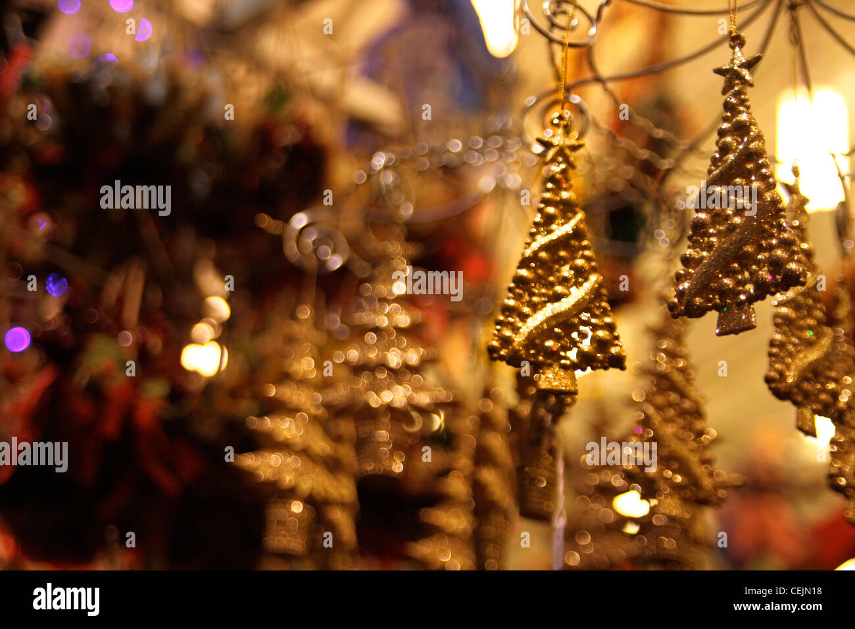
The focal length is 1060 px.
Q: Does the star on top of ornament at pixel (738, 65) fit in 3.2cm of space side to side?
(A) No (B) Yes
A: B
